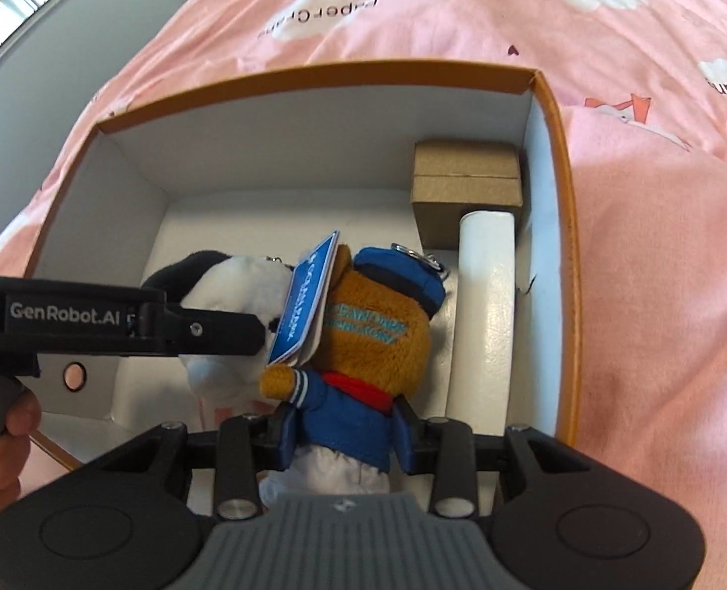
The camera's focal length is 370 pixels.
1. depth of point x=605, y=351
Measure in inches.
5.2 inches
2. Give me the depth of point x=380, y=237. Measure in inches.
9.9 inches
3. point x=134, y=157 or point x=182, y=340 nearer to camera
Point x=182, y=340
4. Between point x=280, y=252 and point x=134, y=157, how far is it, in inches?
5.8 inches
5. How far does the camera sit from point x=280, y=444, in inches?
3.5 inches
